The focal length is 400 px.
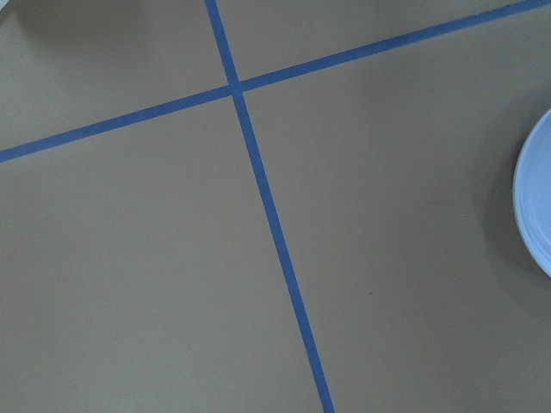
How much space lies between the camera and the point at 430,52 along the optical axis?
0.371 m

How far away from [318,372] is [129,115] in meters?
0.296

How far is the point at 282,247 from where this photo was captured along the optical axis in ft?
1.224

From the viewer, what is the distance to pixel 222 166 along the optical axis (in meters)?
0.371

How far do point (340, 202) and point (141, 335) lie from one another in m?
0.223

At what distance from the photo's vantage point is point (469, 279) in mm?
376

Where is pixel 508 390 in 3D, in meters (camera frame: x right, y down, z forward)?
(0.220, 0.172, 0.378)

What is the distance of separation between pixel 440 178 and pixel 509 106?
3.69 inches

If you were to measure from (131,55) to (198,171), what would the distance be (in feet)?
0.405

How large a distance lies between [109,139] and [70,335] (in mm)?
187

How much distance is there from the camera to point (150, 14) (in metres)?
0.368

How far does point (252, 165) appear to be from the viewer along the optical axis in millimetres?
371

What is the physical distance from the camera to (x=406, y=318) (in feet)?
1.233

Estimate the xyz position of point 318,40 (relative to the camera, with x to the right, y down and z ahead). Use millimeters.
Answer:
(39, -156, 370)

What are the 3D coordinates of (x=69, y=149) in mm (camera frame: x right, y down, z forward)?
(-191, -55, 369)

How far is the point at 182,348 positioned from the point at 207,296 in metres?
0.055

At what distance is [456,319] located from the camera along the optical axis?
0.376 meters

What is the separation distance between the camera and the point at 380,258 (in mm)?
374
